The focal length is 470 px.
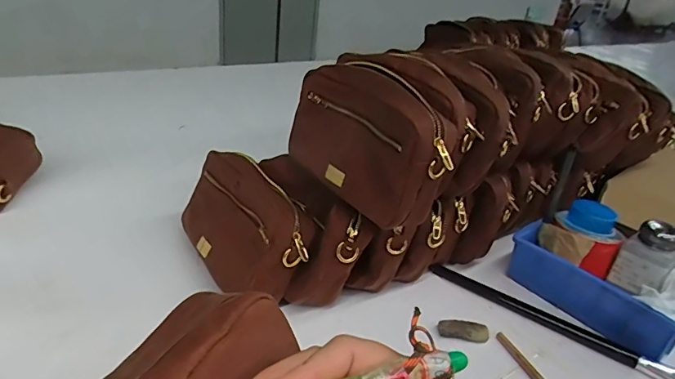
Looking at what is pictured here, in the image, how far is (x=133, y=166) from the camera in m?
0.913

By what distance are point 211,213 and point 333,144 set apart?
0.575ft

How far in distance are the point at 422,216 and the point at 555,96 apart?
0.305 metres

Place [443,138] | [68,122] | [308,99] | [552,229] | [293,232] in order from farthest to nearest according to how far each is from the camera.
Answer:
[68,122] > [552,229] > [308,99] > [293,232] > [443,138]

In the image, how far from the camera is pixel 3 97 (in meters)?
0.846

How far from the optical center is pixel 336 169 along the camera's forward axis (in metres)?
0.502

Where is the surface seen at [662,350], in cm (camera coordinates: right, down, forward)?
(34.2, 16.9, 48.9)

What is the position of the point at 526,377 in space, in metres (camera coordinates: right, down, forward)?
(0.186, 0.186, 0.458)

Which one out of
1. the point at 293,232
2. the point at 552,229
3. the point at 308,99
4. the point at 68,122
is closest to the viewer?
the point at 293,232

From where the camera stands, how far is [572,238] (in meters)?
0.570

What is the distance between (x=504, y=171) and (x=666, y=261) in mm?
204

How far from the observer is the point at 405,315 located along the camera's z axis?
0.547m

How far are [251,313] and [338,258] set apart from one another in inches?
9.85

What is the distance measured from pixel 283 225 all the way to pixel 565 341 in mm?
335

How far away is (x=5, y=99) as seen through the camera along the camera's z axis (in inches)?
33.38

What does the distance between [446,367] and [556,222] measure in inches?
17.51

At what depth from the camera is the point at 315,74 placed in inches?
20.59

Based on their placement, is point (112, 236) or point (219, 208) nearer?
point (219, 208)

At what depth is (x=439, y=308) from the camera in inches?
21.72

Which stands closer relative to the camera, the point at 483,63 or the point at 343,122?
the point at 343,122

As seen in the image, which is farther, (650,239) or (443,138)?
(650,239)

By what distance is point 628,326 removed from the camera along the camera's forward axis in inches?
19.86

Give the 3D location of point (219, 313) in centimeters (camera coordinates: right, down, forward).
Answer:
(-5.9, 6.2, 23.2)
